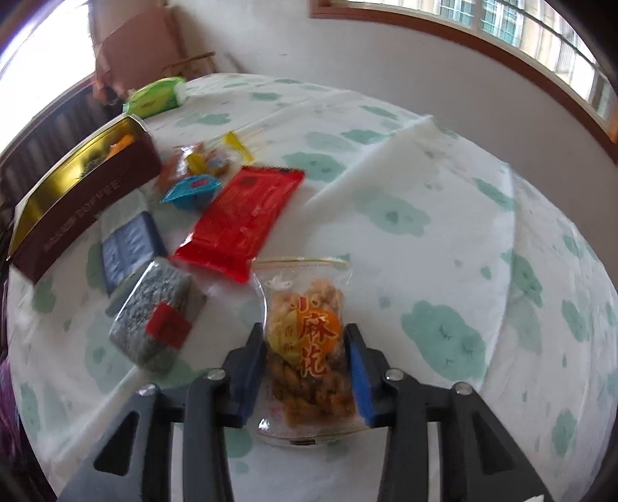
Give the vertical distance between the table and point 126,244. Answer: 1.6 cm
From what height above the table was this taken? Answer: 12.9 cm
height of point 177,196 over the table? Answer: 3.0 cm
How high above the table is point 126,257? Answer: 1.6 cm
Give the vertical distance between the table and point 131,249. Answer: 1.6 cm
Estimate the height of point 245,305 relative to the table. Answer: 0.0 cm
